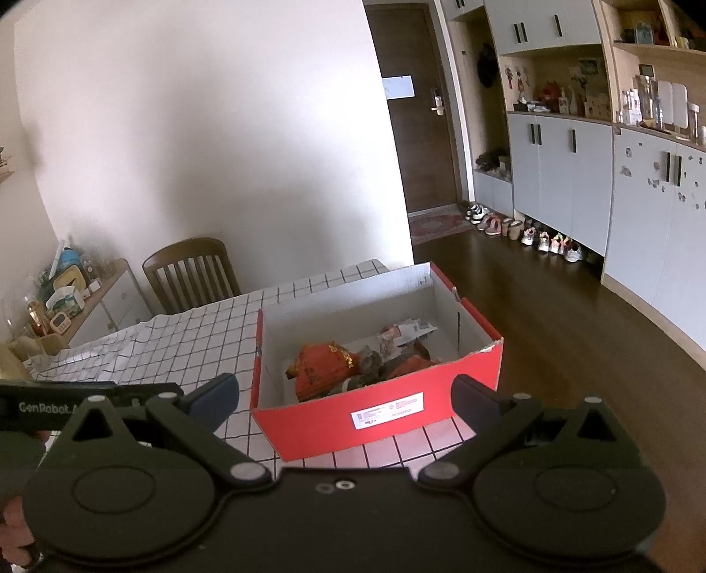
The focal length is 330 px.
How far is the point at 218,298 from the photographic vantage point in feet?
4.36

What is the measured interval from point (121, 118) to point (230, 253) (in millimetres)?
770

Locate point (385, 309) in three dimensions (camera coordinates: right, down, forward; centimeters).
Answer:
(6.1, 1.3, 51.3)

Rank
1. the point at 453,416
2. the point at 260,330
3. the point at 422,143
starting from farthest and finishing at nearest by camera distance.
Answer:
the point at 422,143 → the point at 260,330 → the point at 453,416

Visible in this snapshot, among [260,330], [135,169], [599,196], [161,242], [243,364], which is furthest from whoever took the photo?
[599,196]

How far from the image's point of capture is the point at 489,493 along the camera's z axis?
4.7 cm

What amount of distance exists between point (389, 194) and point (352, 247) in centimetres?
28.2

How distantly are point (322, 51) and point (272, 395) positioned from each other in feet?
3.97

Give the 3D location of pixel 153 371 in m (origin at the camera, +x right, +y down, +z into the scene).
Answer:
(-0.389, 0.143, 0.571)

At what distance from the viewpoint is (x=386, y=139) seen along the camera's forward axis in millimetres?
1200

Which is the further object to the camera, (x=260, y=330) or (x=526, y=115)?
(x=526, y=115)

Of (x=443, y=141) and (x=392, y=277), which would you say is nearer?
(x=392, y=277)

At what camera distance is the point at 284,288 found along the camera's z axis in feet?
2.44

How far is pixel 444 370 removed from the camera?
312mm

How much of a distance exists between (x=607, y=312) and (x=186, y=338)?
1.91 meters

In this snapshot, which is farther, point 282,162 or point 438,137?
point 438,137

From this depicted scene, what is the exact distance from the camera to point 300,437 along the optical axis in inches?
13.19

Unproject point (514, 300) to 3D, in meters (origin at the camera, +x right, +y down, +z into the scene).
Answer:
(0.937, 0.000, 1.667)

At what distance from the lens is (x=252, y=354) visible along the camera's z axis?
561 millimetres

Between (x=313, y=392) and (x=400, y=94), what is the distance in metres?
2.83

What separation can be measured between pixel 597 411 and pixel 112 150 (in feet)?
4.97

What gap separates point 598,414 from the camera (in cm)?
6.8

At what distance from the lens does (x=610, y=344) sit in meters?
1.20
